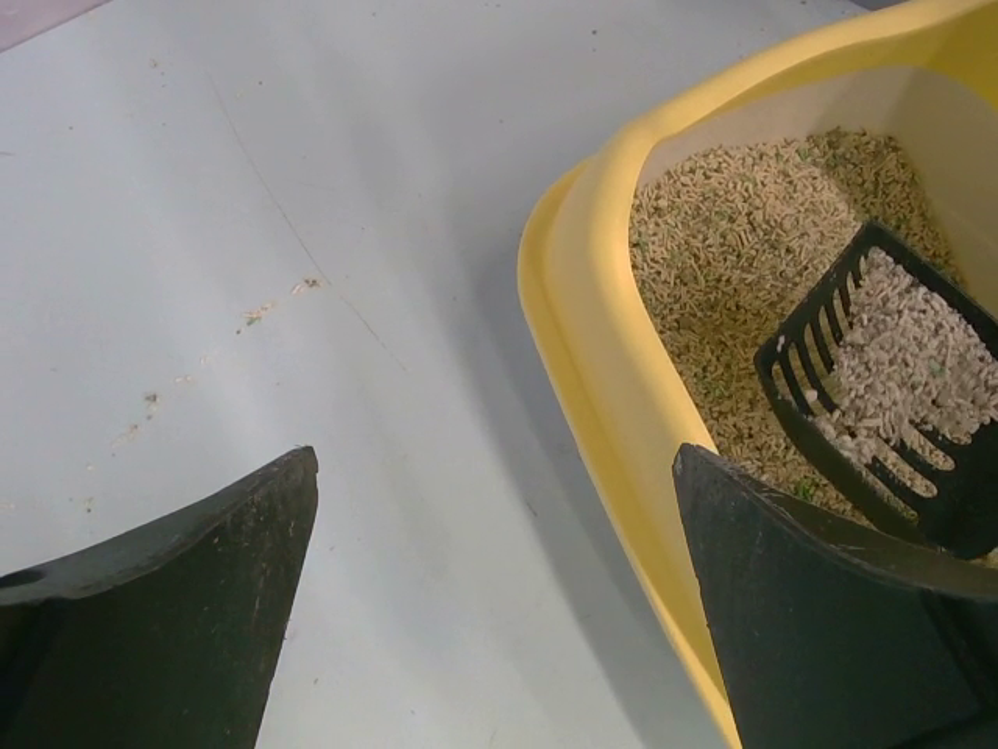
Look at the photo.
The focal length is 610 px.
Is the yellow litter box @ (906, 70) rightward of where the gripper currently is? Yes.
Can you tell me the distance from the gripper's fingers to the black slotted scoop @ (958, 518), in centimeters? 19.4 centimeters.
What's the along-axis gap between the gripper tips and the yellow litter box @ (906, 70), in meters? 0.239 meters.
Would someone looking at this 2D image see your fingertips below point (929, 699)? No.
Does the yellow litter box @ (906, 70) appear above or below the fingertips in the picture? Above.
